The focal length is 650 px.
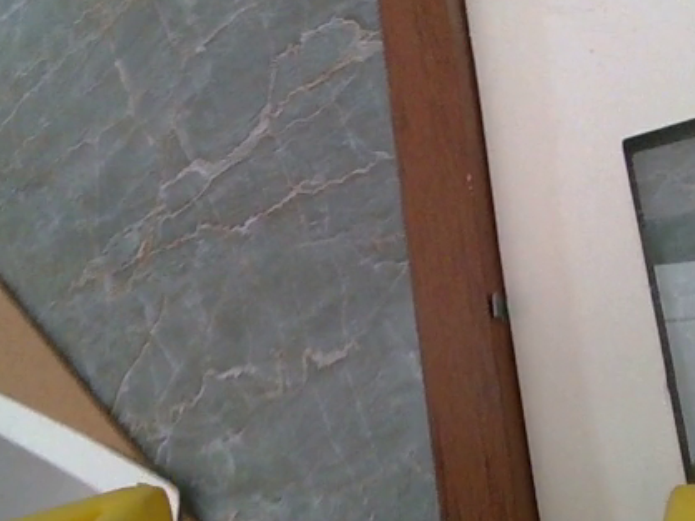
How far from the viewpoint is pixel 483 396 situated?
4.43 inches

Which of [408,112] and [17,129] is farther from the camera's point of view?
[17,129]

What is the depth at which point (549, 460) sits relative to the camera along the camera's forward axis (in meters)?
0.11

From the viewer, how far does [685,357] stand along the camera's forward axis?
0.335 ft

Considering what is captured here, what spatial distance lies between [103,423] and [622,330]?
0.15 meters

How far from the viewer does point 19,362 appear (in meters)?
0.23

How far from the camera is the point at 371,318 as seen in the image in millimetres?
143

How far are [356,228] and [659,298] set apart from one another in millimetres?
68

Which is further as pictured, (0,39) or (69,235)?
(0,39)

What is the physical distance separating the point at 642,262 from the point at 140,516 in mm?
85

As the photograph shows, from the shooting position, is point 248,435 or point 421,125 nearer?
point 421,125

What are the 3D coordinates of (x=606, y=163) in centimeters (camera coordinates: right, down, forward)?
(4.5, -1.7, 11.0)

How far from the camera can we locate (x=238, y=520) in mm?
159

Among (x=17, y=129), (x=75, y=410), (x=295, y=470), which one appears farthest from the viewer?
(x=17, y=129)

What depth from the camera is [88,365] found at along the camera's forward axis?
20.5 cm

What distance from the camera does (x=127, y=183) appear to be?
0.20 metres

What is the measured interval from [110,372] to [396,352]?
3.96 inches

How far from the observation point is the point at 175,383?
180 mm

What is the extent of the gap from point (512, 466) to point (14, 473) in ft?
0.58

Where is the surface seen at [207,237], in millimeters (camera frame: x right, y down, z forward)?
(-37, -6, 179)

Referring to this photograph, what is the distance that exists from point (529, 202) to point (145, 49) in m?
0.14

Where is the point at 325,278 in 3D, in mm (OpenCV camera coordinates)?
(-5, 4, 152)

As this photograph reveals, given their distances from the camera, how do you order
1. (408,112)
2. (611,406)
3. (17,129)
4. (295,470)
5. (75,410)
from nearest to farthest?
(611,406) → (408,112) → (295,470) → (75,410) → (17,129)
